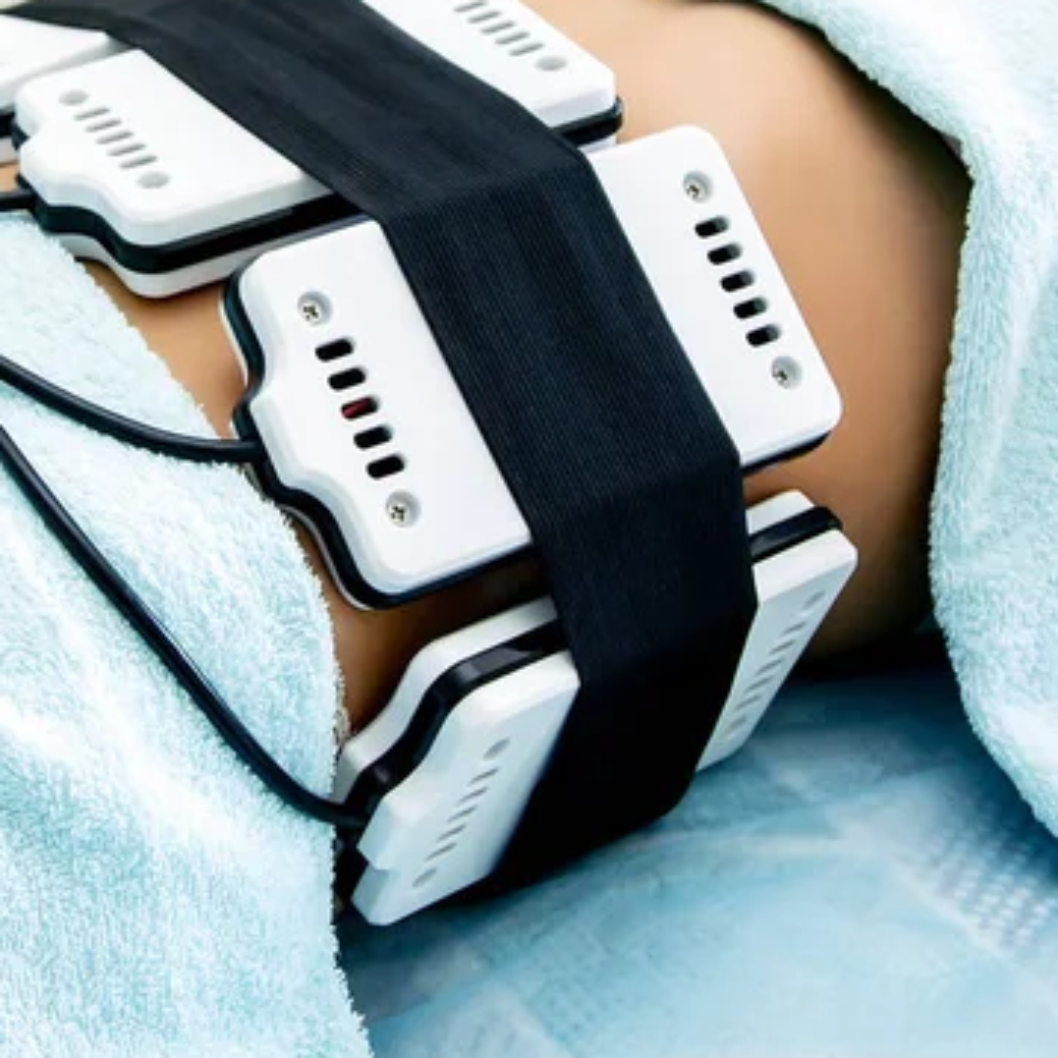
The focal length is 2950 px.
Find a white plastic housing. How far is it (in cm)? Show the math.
Location: (414, 411)
Edges: (266, 452), (785, 281)
Apparent span = sqrt((785 - 266)^2 + (452 - 281)^2) = 546 px
Actual span: about 15.7 cm
Distance from the camera = focal length * actual span / apparent span = 2950 * 15.7 / 546 = 84.8 cm
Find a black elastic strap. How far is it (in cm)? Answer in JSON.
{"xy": [505, 346], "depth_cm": 86.1}
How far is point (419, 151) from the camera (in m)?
0.895
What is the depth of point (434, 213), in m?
0.867
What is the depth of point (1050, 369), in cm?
93.9
